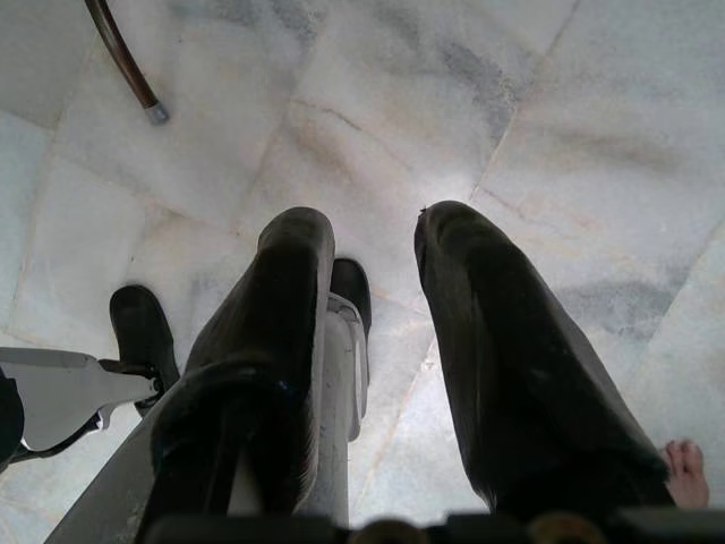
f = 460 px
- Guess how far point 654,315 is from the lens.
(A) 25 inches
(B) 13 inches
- (A)
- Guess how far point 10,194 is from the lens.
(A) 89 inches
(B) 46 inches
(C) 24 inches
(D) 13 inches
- (C)
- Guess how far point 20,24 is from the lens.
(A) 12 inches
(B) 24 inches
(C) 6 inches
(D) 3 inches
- (B)
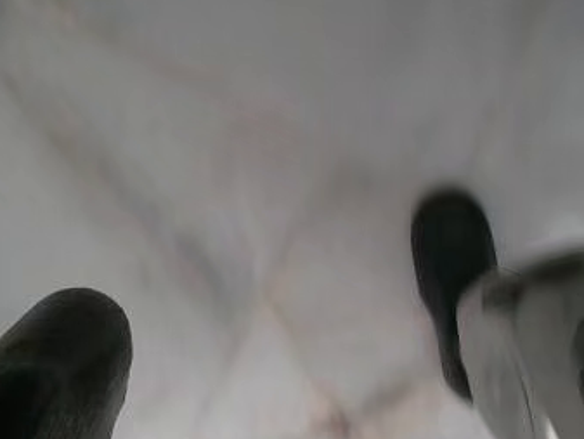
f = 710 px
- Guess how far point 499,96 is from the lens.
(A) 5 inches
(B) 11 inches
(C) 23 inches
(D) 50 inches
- (C)
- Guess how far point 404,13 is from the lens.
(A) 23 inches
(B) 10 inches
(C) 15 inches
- (A)
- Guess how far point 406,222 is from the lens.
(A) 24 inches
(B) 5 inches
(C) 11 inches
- (A)
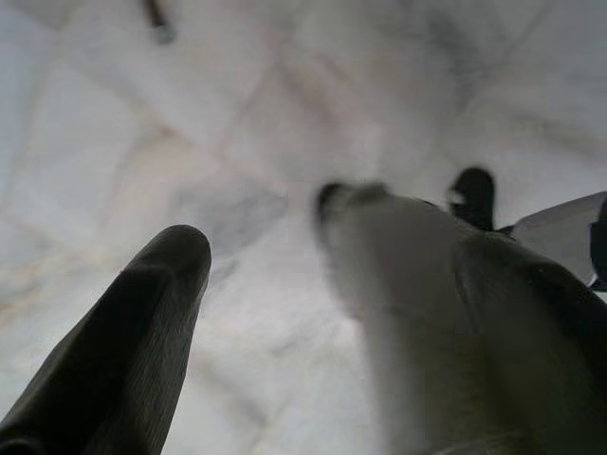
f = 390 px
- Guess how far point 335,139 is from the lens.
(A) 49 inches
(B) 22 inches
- (B)
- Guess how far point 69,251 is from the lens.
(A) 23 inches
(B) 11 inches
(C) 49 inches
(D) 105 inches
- (A)
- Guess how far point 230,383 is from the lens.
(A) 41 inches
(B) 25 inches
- (B)
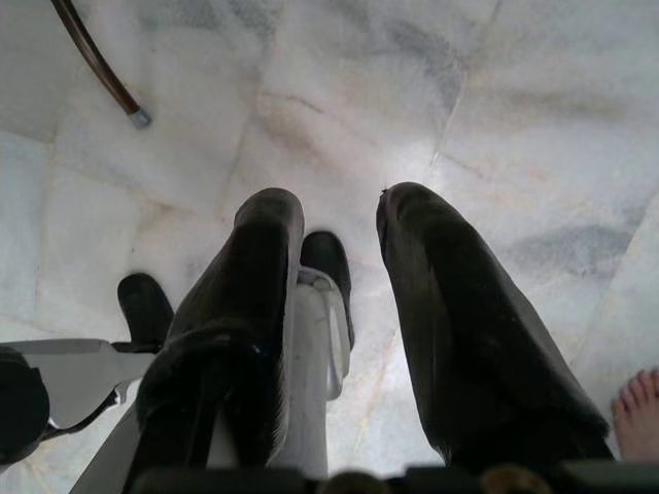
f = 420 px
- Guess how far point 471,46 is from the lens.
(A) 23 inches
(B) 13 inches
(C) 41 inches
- (A)
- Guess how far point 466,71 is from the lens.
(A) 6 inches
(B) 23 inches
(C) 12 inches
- (B)
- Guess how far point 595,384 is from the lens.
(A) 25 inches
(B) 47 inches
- (A)
